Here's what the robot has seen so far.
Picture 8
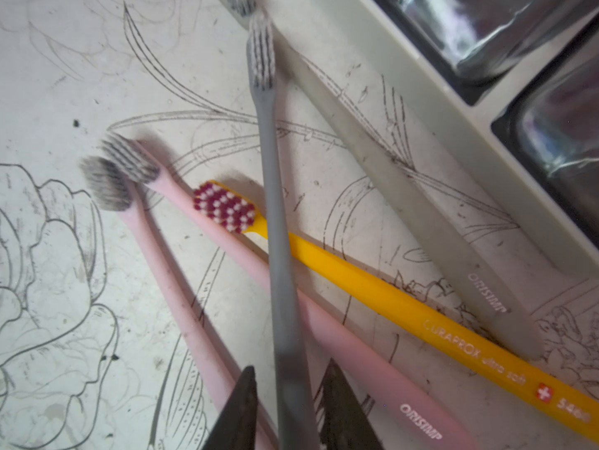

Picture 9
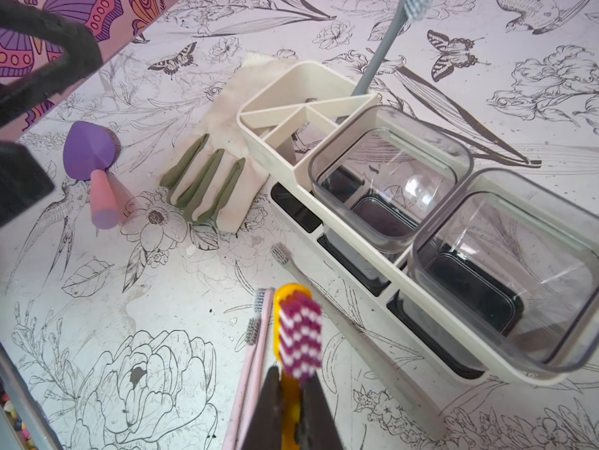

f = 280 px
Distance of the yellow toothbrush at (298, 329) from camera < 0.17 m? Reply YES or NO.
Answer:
YES
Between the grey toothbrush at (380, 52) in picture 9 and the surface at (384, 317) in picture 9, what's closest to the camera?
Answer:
Going with the grey toothbrush at (380, 52) in picture 9.
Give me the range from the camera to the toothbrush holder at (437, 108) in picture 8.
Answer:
Maybe 0.105 m.
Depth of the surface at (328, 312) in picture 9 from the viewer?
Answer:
It's 0.239 m away.
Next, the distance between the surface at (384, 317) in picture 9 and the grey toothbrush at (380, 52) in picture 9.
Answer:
Around 0.181 m, point to point.
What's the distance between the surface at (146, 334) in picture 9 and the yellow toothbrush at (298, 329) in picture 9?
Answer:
It's about 0.240 m.
